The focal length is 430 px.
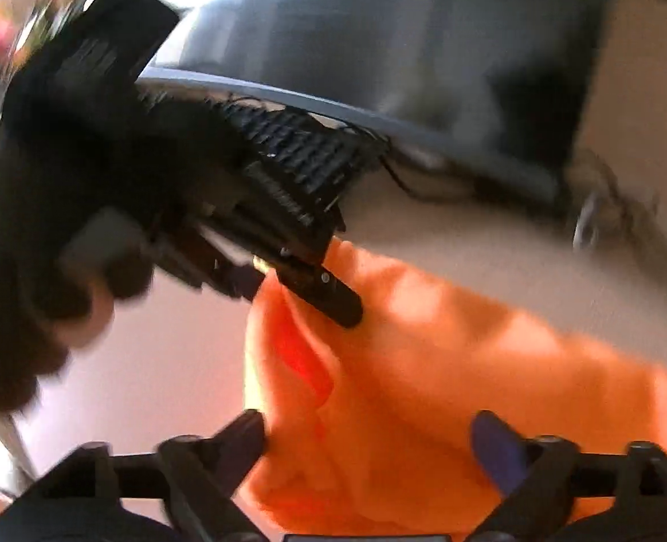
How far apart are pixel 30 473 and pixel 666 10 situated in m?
0.607

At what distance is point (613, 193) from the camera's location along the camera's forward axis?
0.347 metres

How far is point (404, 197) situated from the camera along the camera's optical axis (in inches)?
16.40

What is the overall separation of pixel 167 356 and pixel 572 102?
0.978ft

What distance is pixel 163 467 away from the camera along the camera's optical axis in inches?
2.99

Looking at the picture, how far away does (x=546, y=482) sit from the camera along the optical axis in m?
0.065

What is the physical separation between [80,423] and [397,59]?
1.071 ft

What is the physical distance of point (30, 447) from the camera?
0.198 m

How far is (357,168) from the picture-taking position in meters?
0.401

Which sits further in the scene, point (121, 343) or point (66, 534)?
point (121, 343)

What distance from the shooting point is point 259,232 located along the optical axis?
0.452 ft

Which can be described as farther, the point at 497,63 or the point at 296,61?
the point at 296,61

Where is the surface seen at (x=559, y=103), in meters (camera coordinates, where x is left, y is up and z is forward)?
(-0.136, 0.108, 0.226)

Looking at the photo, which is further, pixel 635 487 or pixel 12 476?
pixel 12 476

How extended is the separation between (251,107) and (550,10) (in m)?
0.339

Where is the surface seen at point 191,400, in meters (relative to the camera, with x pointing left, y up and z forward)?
(0.083, -0.072, 0.232)

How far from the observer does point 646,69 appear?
296mm

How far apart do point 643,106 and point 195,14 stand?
48.7 centimetres

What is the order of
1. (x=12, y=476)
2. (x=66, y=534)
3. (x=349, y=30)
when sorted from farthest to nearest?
1. (x=349, y=30)
2. (x=12, y=476)
3. (x=66, y=534)

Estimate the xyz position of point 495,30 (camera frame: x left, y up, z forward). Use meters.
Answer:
(-0.101, 0.161, 0.236)

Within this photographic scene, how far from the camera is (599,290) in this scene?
0.310 m

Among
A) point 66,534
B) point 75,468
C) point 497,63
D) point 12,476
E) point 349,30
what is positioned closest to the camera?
point 66,534

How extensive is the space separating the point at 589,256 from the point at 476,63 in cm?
21.1
